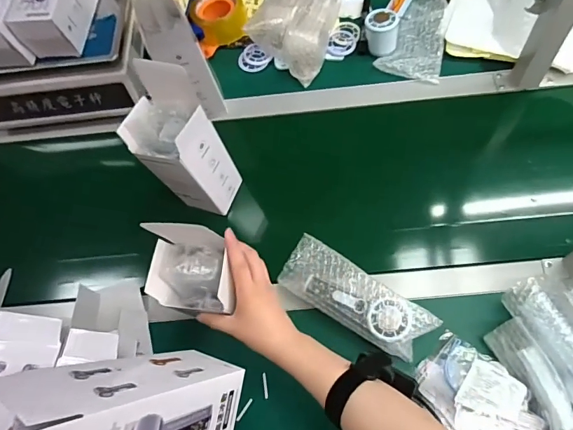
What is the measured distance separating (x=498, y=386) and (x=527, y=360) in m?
0.05

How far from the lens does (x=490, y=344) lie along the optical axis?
20.01 inches

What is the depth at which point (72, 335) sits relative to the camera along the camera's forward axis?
49.8 cm

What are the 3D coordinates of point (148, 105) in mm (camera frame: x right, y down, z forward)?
(-170, -138, 546)

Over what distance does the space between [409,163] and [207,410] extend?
0.60 meters

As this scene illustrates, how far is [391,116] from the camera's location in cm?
75.7

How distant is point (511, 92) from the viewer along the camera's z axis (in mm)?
669

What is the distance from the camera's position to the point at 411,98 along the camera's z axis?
706mm

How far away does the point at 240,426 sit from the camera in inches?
21.15

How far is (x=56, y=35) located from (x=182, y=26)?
21.8cm

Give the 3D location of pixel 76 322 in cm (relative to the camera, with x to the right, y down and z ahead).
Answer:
(-25.4, 13.4, 53.3)

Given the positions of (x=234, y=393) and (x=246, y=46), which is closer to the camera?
(x=234, y=393)

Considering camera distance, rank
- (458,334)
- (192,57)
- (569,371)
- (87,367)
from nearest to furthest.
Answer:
(87,367), (569,371), (458,334), (192,57)

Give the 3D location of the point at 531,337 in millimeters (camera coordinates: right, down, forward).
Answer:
(307, 152, 464)

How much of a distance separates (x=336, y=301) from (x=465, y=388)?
19.3 cm

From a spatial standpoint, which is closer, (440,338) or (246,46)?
(440,338)

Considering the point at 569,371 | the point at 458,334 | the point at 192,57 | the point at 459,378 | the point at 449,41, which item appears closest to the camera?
the point at 569,371

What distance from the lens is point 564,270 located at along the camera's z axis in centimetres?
52.6

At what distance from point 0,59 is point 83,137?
0.831 feet

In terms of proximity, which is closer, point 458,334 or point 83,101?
point 458,334

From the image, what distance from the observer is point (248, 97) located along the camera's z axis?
2.459 feet

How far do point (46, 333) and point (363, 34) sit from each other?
0.67 meters

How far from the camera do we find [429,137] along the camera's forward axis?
0.77 m
